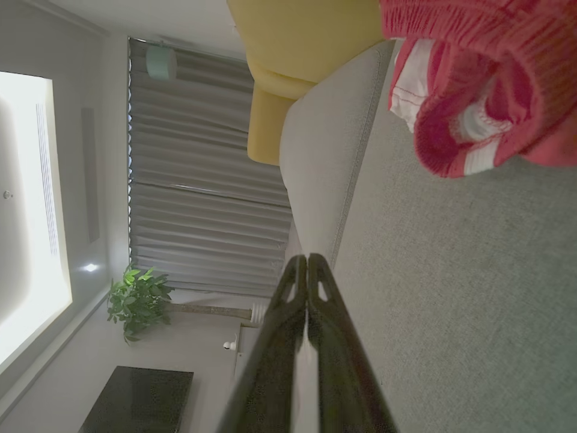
[request] how far is the spot at pixel (137, 358) from the spot at pixel (148, 217) in real life
[reply] 1.71m
[request] Is the distance from the camera to the spot at pixel (146, 134) smaller than the distance from the camera to the spot at pixel (413, 222)?
[reply] no
[request] What distance is the spot at pixel (137, 358) from the camera at?
[reply] 2.89m
[request] Which is farther out, the spot at pixel (190, 218) or the spot at pixel (81, 379)?
[reply] the spot at pixel (190, 218)
[request] what depth is the spot at pixel (234, 159) at
[reply] 3.69m
